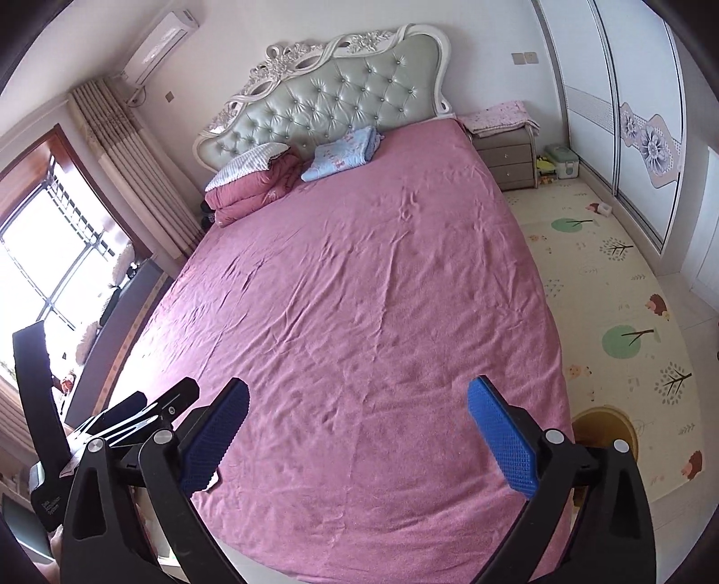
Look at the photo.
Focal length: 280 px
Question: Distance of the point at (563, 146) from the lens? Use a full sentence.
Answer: The z-distance from the camera to the point at (563, 146) is 55.2 inches.

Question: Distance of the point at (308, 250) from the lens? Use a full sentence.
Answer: The z-distance from the camera to the point at (308, 250) is 39.7 inches.

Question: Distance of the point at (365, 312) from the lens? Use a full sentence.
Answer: The z-distance from the camera to the point at (365, 312) is 27.0 inches.

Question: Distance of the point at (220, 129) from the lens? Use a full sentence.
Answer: The z-distance from the camera to the point at (220, 129) is 67.8 inches.

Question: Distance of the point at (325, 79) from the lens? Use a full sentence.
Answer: The z-distance from the camera to the point at (325, 79) is 54.4 inches.

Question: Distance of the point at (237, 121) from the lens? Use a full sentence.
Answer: The z-distance from the camera to the point at (237, 121) is 65.6 inches.

